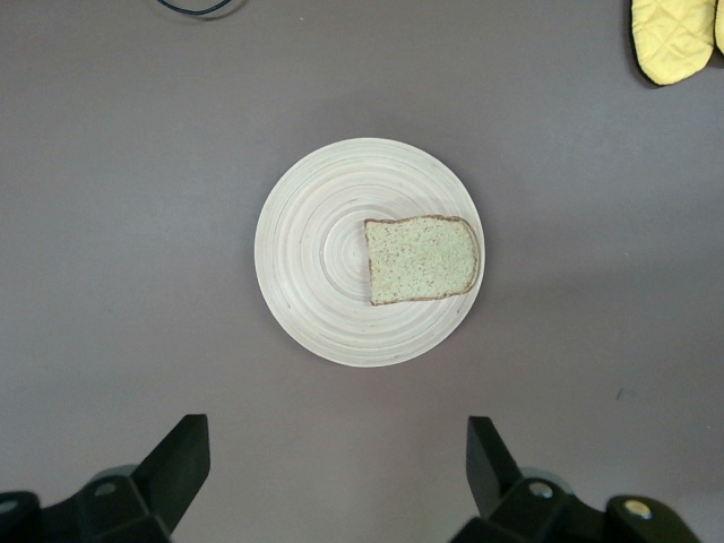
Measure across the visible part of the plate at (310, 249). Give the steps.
Actual span ~ 30.1 cm
Opposite edges: (369, 138), (369, 365)
Apparent span = 365 - 138 = 227 px
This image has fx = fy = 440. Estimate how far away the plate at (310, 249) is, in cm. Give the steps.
Distance = focal length * actual span / apparent span = 440 * 30.1 / 227 = 58.3 cm
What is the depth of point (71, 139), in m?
0.606
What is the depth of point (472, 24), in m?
0.569
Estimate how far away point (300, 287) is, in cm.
60.6
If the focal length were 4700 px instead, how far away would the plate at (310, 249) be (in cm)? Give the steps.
Distance = focal length * actual span / apparent span = 4700 * 30.1 / 227 = 623.2 cm
